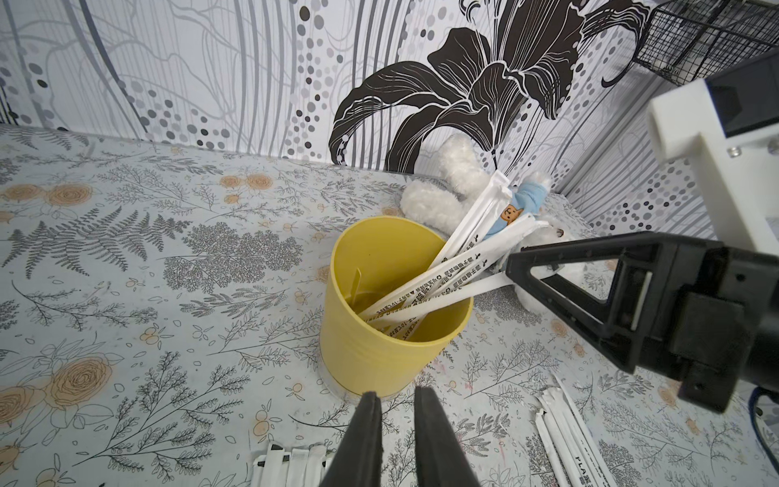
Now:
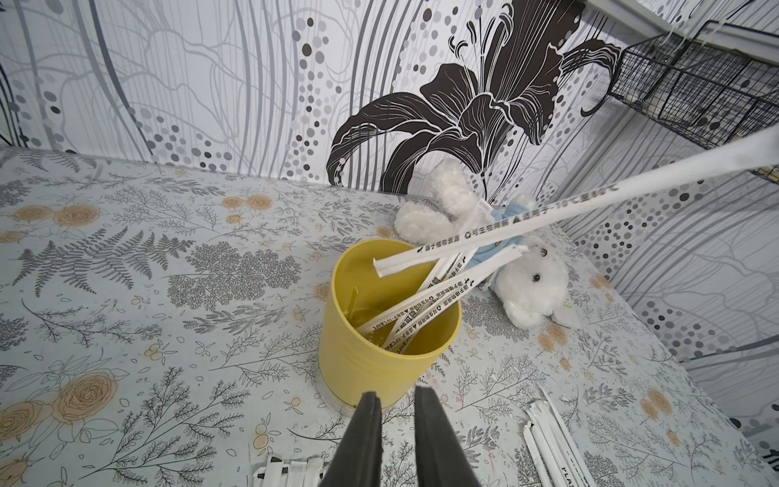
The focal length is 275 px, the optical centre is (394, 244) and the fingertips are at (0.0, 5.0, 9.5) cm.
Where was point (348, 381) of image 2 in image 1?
[351, 369]
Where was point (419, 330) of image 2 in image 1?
[427, 315]
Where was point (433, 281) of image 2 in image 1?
[443, 261]
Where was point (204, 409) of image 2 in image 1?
[202, 395]
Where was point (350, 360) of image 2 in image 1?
[353, 347]
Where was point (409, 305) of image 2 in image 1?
[416, 286]
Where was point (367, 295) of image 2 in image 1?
[371, 276]
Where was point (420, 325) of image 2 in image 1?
[427, 309]
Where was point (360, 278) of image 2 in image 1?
[364, 258]
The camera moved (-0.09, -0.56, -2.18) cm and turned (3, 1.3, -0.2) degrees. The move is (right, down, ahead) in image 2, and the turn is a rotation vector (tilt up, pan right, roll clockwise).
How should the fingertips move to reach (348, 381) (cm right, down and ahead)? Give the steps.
In image 1: (351, 369)
Lens distortion: small
Corrected for the turn = (351, 369) rotated by (-3, -1.3, 0.2) degrees = (343, 387)
Disparity in y = 387 - 381 = 6 px, too small to triangulate
Estimated depth ≈ 23.7 cm
Right of the camera ≈ -4.0 cm
Down from the camera ≈ 11.0 cm
From the fingertips = (right, down, depth) - fingertips = (-4.0, 11.0, 23.7) - (0.0, 5.0, 9.5) = (-4.0, 6.0, 14.2) cm
Would closing now pinch that exact spot? no
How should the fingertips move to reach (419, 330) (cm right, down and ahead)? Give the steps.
In image 1: (427, 315)
Lens distortion: small
Corrected for the turn = (427, 315) rotated by (-3, -1.3, 0.2) degrees = (421, 330)
Disparity in x = 421 - 419 = 2 px, too small to triangulate
Estimated depth ≈ 28.5 cm
Right of the camera ≈ 2.6 cm
Down from the camera ≈ 8.3 cm
From the fingertips = (right, down, depth) - fingertips = (2.6, 8.3, 28.5) - (0.0, 5.0, 9.5) = (2.6, 3.3, 19.0) cm
Would closing now pinch that exact spot? no
